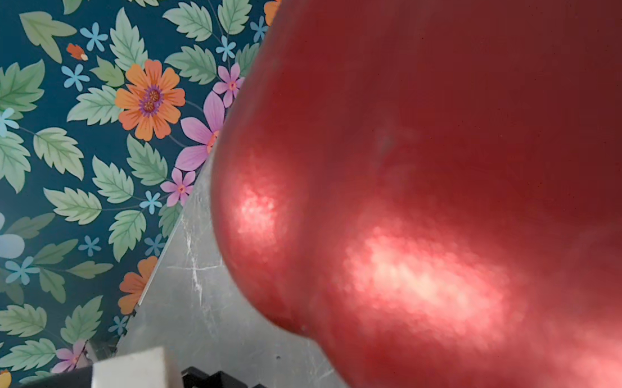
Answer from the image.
Check whether the distance from the camera to the spot at [29, 198] is below 98 cm. Write 1 for yes and 0 for no.
=> 1
Where along the depth axis is the spot at [105, 268], counting from the camera?
=> 58.4 cm
How far is the spot at [144, 298] to the spot at [63, 269]?
=> 14.0 cm
How far off is the spot at [204, 308] from whoever took this picture?
=> 43.1 cm
How far back from the lens is the spot at [63, 269]?
=> 54.4 cm
Length of the straight line joining the spot at [54, 200] and the spot at [105, 268]?
=> 12.3 cm
What's the spatial distance between the spot at [29, 198] and the spot at [204, 308]?
=> 28.1 cm
The spot at [144, 298] is less than 38 cm from camera, true? Write 1 for yes and 0 for no.
=> 0
